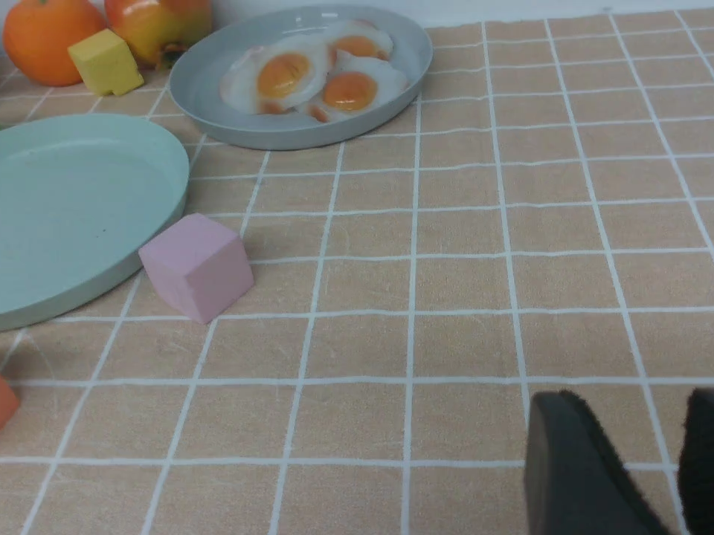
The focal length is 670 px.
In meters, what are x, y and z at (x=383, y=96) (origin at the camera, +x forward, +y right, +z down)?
(0.456, 0.018, -0.115)

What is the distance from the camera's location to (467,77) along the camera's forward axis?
1.577 ft

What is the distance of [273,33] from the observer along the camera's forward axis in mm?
540

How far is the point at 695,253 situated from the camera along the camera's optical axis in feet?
1.060

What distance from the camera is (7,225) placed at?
0.406 m

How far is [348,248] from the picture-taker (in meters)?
0.358

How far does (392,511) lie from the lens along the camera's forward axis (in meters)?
0.245

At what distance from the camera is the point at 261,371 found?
30.3 cm

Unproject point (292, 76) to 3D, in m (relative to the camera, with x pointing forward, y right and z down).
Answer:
(0.469, -0.044, -0.132)

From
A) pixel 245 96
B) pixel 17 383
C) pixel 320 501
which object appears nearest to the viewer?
pixel 320 501

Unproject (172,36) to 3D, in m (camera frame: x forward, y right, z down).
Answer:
(0.508, -0.137, -0.172)

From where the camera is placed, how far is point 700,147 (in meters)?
0.385

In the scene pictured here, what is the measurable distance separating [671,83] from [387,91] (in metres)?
0.183

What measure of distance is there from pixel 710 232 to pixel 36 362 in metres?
0.332

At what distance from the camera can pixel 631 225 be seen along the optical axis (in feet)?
1.130

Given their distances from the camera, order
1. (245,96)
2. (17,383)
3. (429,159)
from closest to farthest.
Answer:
(17,383) → (429,159) → (245,96)

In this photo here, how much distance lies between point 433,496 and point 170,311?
164 millimetres

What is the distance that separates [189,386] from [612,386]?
181 mm

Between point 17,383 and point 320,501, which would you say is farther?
point 17,383

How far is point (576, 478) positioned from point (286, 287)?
268 millimetres

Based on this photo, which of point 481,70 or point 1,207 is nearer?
point 1,207

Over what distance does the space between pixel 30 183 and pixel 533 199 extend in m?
0.314
